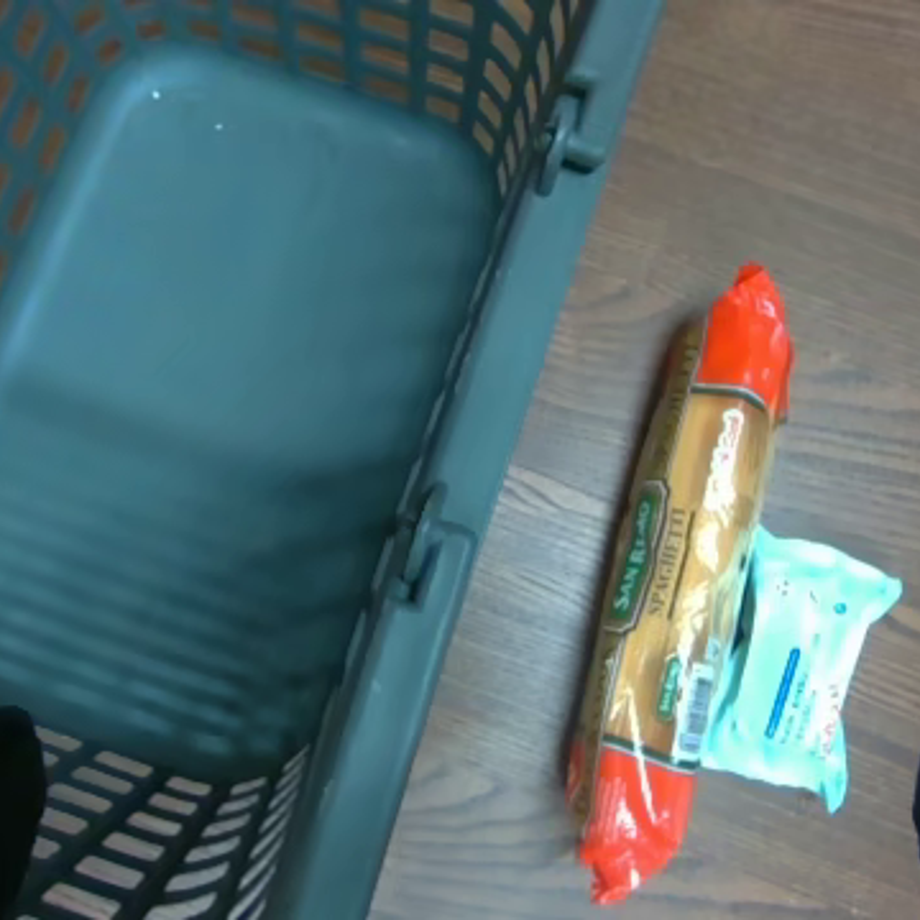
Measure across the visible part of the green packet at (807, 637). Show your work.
Real size ≈ 12.2 cm
Edge pixels: (768, 781), (832, 549)
Apparent size = √((832 - 768)² + (781 - 549)²) = 241 px
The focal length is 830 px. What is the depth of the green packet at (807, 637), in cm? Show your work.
Depth = focal length × real size / apparent size = 830 × 12.2 / 241 = 42.0 cm
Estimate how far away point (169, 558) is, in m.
0.420
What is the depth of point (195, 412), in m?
0.431
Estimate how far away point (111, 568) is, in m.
0.418
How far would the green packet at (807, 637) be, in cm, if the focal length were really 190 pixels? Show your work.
Depth = focal length × real size / apparent size = 190 × 12.2 / 241 = 9.6 cm
